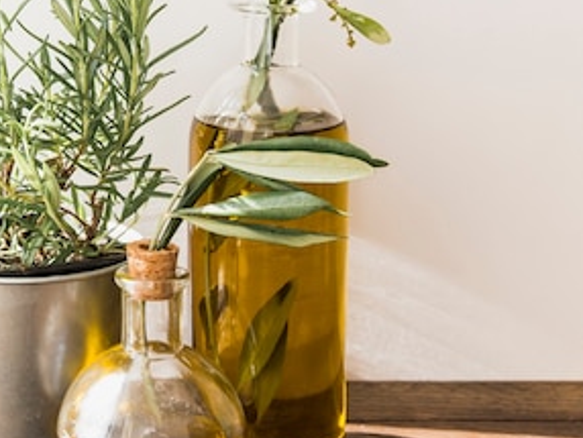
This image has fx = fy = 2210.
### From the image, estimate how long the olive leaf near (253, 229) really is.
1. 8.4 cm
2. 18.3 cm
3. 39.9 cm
1. 8.4 cm

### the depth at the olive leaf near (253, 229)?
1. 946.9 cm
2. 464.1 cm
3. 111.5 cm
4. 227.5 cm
3. 111.5 cm

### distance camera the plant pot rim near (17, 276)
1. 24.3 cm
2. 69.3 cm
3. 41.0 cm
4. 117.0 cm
4. 117.0 cm

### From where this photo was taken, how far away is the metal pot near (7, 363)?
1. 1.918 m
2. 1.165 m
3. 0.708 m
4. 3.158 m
2. 1.165 m

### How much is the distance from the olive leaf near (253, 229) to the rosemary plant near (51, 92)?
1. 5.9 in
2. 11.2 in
1. 5.9 in

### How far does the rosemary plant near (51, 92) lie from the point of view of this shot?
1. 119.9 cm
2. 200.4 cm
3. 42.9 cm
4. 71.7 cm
1. 119.9 cm

